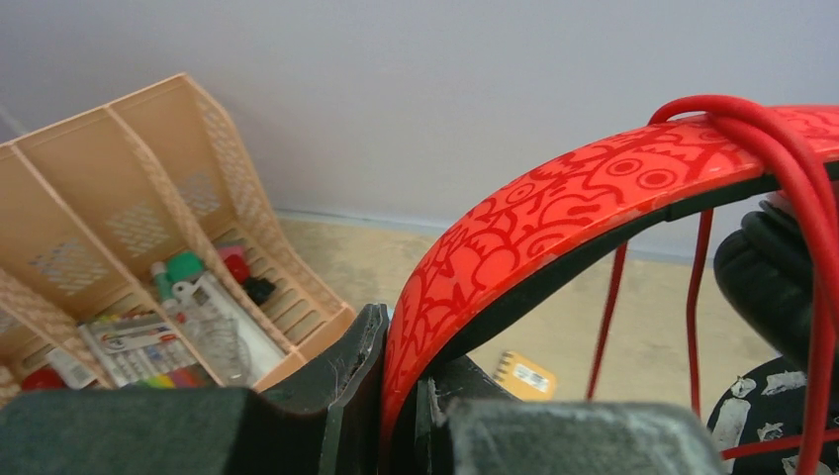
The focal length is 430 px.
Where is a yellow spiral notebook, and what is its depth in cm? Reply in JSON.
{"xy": [528, 381], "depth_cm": 59.6}
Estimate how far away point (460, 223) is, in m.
0.093
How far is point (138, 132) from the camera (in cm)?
44.8
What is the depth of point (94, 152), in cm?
42.5
